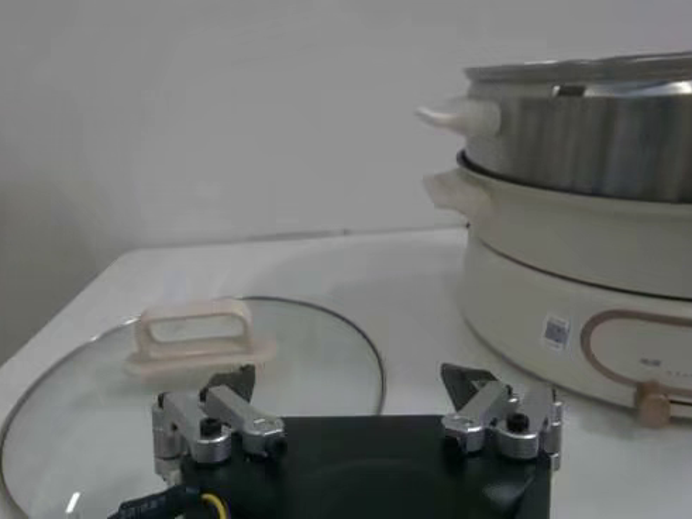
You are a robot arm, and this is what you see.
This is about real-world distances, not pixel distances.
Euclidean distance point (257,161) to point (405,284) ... 10.9 inches
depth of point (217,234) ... 26.6 inches
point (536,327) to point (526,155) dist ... 4.7 inches
